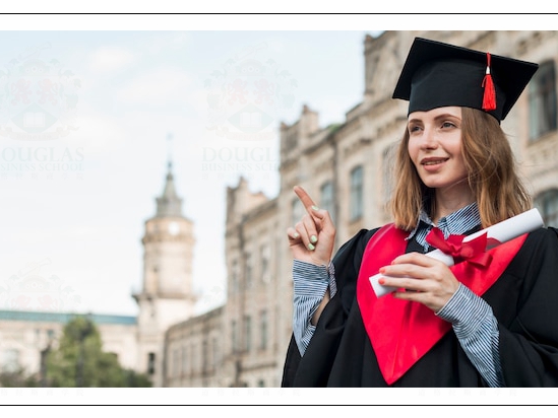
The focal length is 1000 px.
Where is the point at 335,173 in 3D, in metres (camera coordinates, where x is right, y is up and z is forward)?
(1.27, 0.79, 22.27)

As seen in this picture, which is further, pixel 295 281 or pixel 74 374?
pixel 74 374

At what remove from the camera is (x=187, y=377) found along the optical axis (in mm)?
42290

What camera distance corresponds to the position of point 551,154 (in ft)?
45.1

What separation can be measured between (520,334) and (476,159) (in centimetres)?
44

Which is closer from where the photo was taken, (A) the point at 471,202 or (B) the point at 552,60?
(A) the point at 471,202

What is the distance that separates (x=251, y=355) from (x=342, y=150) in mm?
7224

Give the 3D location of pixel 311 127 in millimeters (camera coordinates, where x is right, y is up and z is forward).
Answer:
(802, 2016, 24509)

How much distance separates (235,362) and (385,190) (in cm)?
2586

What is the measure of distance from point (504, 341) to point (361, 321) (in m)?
0.43

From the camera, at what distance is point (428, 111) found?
98.8 inches

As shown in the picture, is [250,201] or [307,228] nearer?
[307,228]

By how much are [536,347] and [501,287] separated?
17cm

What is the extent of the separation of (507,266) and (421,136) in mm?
411

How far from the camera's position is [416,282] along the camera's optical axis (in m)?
2.11

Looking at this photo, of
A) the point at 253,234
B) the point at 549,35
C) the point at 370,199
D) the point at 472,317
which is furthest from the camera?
the point at 253,234

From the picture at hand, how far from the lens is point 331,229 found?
2.56 meters

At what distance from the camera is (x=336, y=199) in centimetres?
2189

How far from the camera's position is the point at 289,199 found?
2489 centimetres

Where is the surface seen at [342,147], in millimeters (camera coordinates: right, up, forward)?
(1397, 1363, 22050)

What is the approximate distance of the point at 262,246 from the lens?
27.2 metres

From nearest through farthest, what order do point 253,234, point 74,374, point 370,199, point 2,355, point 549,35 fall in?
point 549,35 < point 370,199 < point 253,234 < point 74,374 < point 2,355

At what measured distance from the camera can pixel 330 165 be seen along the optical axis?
22.7 metres
